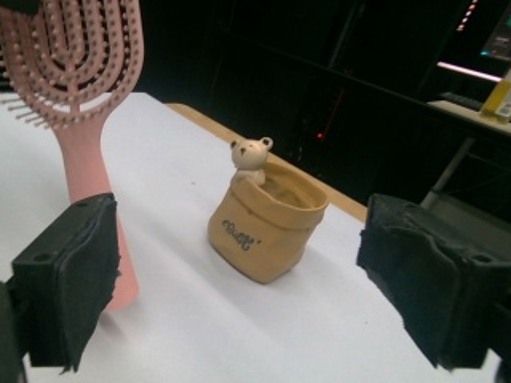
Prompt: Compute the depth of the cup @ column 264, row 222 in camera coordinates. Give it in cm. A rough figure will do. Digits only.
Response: 26

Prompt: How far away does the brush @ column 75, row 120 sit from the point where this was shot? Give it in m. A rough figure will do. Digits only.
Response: 0.18

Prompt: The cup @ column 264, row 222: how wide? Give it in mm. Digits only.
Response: 74

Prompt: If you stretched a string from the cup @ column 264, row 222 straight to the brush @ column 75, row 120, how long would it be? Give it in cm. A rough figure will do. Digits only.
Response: 15

